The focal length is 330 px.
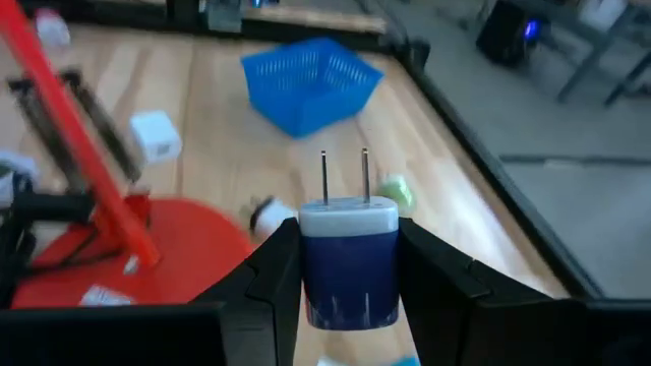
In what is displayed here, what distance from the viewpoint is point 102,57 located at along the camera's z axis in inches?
17.31

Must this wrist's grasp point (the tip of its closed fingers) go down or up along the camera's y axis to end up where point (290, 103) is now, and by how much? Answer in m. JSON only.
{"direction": "up", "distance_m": 0.104}

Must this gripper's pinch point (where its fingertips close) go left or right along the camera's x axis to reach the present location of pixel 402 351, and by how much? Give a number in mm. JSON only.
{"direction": "right", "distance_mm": 49}

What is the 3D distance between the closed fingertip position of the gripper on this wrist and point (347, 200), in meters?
0.013

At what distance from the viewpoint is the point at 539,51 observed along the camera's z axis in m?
2.979

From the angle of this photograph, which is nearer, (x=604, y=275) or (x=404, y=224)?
(x=404, y=224)

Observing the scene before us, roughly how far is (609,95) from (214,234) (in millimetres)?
3696

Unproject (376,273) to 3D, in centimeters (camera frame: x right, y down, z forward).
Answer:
(1.6, 2.7, 10.0)

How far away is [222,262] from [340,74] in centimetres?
33.2

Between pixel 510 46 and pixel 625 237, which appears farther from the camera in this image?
pixel 510 46

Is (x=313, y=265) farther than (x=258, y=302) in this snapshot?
Yes

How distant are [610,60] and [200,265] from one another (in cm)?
367.9

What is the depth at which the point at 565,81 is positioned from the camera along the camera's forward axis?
9.309ft

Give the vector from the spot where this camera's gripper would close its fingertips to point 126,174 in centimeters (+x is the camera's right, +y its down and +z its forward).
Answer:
(-11.9, -2.3, 7.4)

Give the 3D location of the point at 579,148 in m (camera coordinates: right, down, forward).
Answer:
(1.675, -0.218, 2.183)

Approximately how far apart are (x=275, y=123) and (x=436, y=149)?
0.214 meters

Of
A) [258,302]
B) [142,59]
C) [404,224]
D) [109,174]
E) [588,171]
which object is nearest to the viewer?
[258,302]

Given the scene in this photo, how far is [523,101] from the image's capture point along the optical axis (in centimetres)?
252.4

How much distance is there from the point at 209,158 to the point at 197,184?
3.8 centimetres

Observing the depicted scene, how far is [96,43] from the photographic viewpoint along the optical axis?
46.1 centimetres

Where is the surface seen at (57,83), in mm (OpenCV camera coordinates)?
(-139, -51, 174)

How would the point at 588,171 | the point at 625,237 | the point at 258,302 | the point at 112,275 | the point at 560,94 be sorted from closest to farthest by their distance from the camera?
the point at 258,302, the point at 112,275, the point at 625,237, the point at 588,171, the point at 560,94

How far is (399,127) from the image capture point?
462 millimetres

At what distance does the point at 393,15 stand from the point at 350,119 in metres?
3.330

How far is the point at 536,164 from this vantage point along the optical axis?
197.0 centimetres

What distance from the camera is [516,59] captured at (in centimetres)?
291.6

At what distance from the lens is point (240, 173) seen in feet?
1.129
